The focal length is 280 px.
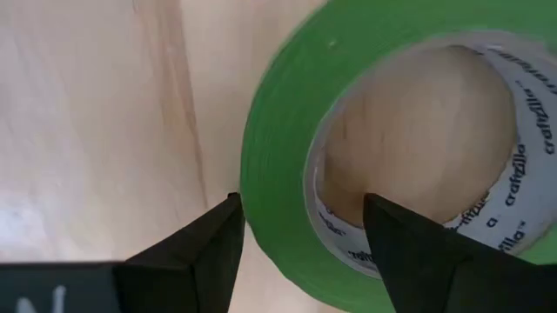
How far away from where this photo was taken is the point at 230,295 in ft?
0.286

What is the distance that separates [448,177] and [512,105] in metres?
0.033

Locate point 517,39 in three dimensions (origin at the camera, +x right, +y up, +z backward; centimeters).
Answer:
(5.9, 3.0, -6.9)

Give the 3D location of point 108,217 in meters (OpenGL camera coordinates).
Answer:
(-0.072, -0.024, -0.116)

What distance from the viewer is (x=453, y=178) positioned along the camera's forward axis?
11.0 centimetres

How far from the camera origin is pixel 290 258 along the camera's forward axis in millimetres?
96

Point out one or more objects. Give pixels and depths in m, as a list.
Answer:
- green tape (287, 148): 0.080 m

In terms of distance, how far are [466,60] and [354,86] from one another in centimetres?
4.9

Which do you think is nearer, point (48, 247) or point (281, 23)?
point (281, 23)

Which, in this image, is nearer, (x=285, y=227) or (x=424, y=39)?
(x=424, y=39)

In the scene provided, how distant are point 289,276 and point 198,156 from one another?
54 mm

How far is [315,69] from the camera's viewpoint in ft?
0.236

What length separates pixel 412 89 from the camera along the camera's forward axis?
97mm

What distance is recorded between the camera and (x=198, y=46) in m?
0.091

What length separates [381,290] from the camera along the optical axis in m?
0.102

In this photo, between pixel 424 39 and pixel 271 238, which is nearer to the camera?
pixel 424 39

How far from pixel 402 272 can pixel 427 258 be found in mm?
14

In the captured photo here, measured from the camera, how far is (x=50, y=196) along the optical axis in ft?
0.367
